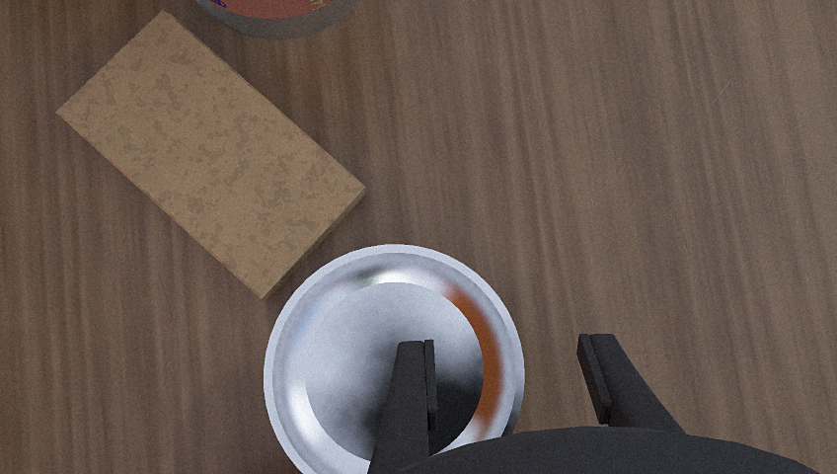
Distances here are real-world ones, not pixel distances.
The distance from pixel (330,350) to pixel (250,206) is 50 mm.
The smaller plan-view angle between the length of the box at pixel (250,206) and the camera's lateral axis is 42°.
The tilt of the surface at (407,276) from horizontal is 37°.
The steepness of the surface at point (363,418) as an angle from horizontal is 0°.
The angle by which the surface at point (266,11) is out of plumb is 0°.
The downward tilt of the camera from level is 81°.
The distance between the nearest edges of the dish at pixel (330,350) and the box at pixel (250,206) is 7 mm.
